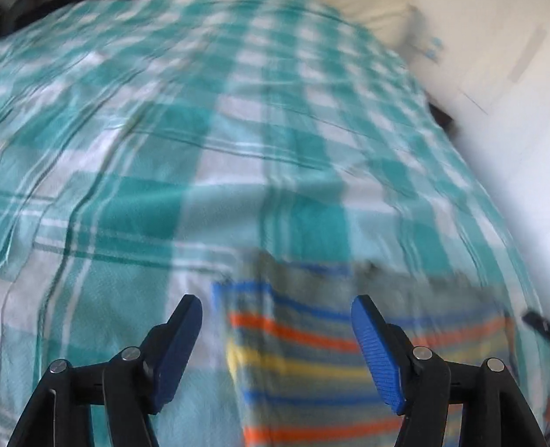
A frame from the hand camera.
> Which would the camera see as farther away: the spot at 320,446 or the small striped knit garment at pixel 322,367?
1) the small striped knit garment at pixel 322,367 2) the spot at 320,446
1) the small striped knit garment at pixel 322,367
